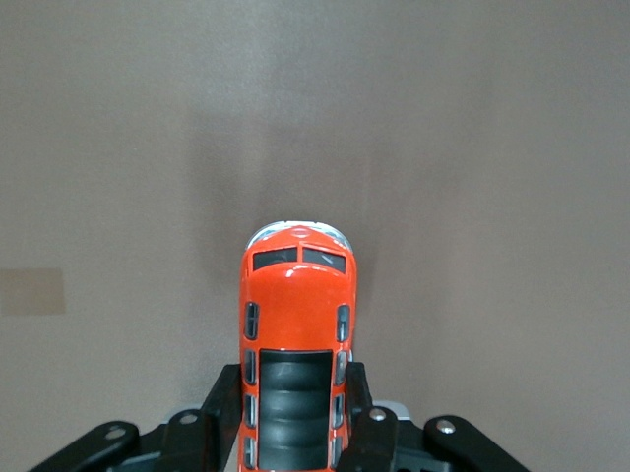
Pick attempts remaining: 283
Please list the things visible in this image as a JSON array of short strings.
["toy vehicle", "gripper fingers", "tan rectangular patch", "plain grey-brown surface"]
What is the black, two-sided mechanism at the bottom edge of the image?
A gripper.
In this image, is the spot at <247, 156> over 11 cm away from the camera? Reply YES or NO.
YES
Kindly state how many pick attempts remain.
283 pick attempts
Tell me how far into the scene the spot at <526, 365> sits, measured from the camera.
21 cm
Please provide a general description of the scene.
An orange toy vehicle with dark windows and a black recessed section on top is positioned between two black gripper fingers. Behind it is a plain grey-brown surface with soft reflections and shadows. A tan rectangular patch is visible at the left side.
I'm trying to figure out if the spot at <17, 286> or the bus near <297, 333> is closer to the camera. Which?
the bus near <297, 333>
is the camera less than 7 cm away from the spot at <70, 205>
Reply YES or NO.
NO
